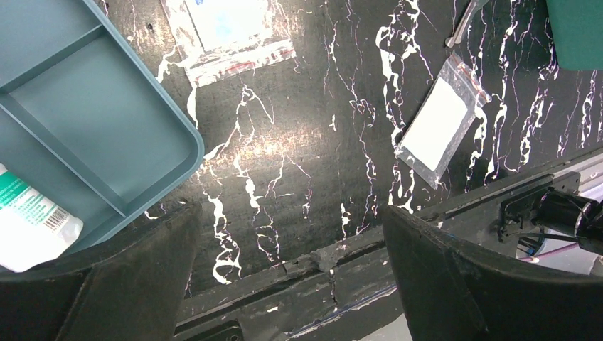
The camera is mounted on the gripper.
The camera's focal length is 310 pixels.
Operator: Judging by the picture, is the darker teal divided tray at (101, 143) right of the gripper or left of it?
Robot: left
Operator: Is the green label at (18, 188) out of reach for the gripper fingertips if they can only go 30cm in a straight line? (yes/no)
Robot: no
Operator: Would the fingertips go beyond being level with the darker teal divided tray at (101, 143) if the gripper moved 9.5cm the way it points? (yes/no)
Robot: yes
